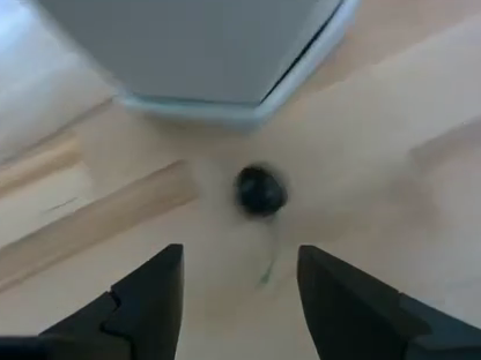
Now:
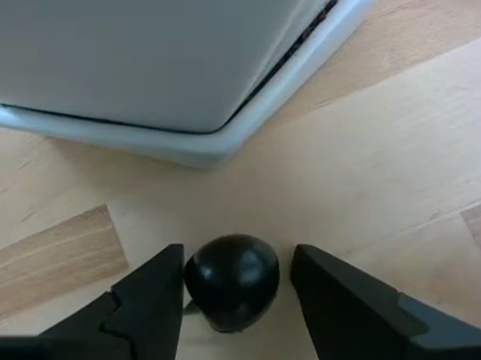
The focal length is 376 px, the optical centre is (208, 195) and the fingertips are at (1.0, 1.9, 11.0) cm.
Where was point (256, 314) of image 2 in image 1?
[274, 210]
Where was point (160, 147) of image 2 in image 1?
[220, 117]
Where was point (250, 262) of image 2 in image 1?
[270, 185]
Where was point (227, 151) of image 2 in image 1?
[262, 118]
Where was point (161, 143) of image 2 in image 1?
[221, 115]
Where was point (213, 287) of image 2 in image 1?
[247, 197]
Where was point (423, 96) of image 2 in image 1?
[390, 79]
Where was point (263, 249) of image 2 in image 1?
[278, 178]
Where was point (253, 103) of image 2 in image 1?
[277, 89]
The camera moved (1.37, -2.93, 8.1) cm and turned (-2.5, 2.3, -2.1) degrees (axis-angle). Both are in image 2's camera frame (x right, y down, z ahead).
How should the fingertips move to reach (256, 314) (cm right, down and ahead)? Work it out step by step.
Match in image 1: (274, 210)
Lens distortion: small
With the camera's turn undone = (274, 210) rotated by (2.5, -2.3, 2.1) degrees = (258, 196)
Parallax in y = 196 - 314 = -118 px
Pixels from centre = 196 - 195 = 1 px
Depth = (focal length * move down - pixels from centre * move ahead) / parallax = (376 * (-2.93) - 1 * 8.1) / (-118) = (-1101.68 - 8.1) / (-118) = -1109.78 / (-118) = 9.4 cm
Right of the camera = (x - centre x) * depth / focal length = (256 - 208) * 9.4 / 376 = 1.2 cm
Down from the camera = (y - centre y) * depth / focal length = (314 - 195) * 9.4 / 376 = 3.0 cm
From the fingertips = (right, down, depth) - fingertips = (1.2, 3.0, 9.4) - (1.0, 1.9, 11.0) = (0.2, 1.1, -1.6) cm
Between the fingers? yes
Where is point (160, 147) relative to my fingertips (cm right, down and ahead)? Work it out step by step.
Match in image 1: (220, 117)
Lens distortion: small
With the camera's turn undone = (220, 117) rotated by (2.5, -2.3, 2.1) degrees = (208, 100)
Parallax in x = 208 - 160 = 48 px
Pixels from centre = 208 - 208 = 0 px
Depth = (focal length * move right - pixels from centre * move ahead) / parallax = (376 * 1.37 - 0 * 8.1) / 48 = (515.12 - 0) / 48 = 515.12 / 48 = 10.7 cm
Right of the camera = (x - centre x) * depth / focal length = (160 - 208) * 10.7 / 376 = -1.4 cm
Down from the camera = (y - centre y) * depth / focal length = (147 - 195) * 10.7 / 376 = -1.4 cm
From the fingertips = (right, down, depth) - fingertips = (-1.4, -1.4, 10.7) - (1.0, 1.9, 11.0) = (-2.4, -3.3, -0.3) cm
Between the fingers? no
